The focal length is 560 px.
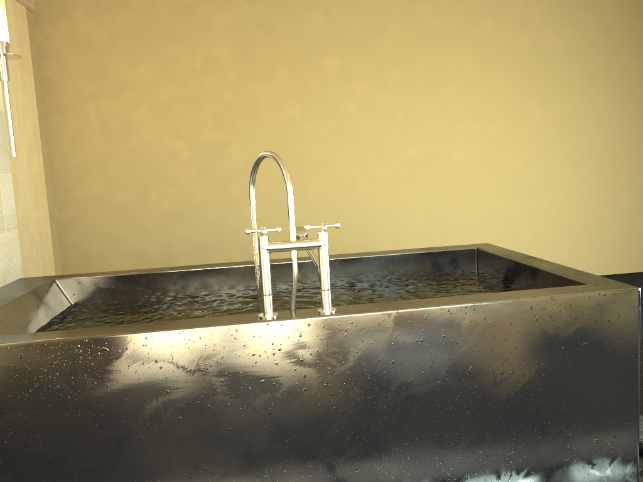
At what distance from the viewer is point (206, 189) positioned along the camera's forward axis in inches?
187

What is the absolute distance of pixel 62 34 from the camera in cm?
447

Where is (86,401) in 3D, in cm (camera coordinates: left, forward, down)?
(62, 146, 44)

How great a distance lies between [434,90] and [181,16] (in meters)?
2.23

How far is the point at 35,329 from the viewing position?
1974 millimetres

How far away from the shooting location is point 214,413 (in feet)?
4.94

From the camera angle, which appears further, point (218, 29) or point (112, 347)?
point (218, 29)

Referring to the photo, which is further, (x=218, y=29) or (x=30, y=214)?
(x=218, y=29)

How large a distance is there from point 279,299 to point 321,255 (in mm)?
760

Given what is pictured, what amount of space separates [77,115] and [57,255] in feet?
3.81

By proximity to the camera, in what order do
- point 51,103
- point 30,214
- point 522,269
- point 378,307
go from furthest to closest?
point 51,103 → point 30,214 → point 522,269 → point 378,307

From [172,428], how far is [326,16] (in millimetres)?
4015

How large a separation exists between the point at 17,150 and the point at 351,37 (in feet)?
9.08

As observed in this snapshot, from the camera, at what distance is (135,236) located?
4705mm

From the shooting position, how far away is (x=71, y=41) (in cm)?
448

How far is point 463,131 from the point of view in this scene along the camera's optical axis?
4970mm

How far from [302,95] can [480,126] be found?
1620 mm

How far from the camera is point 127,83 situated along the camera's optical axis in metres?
4.57

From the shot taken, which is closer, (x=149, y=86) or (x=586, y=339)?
(x=586, y=339)

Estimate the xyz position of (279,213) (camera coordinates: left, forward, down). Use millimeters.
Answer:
(368, 4838, -164)

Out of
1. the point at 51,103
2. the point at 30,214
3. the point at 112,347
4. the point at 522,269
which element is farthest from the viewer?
the point at 51,103

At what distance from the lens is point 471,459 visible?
1618mm

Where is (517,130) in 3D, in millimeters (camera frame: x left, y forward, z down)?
(-1773, 5032, -919)
